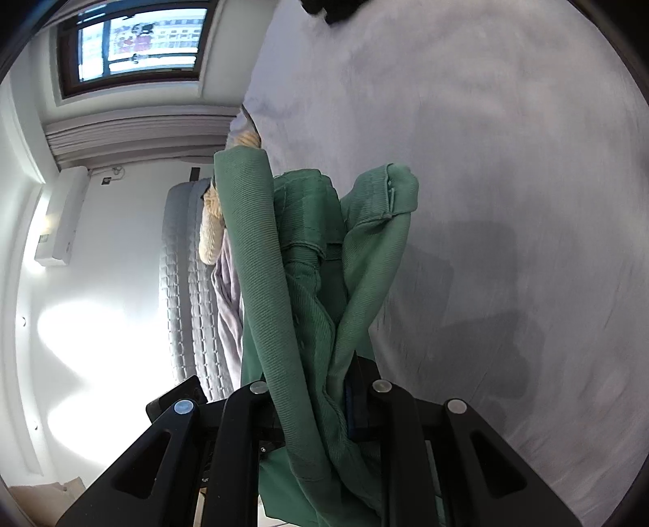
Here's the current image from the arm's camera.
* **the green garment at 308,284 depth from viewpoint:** 0.08 metres
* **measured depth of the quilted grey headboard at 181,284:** 1.40 metres
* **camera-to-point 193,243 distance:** 1.51 metres
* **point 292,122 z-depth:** 0.45 metres
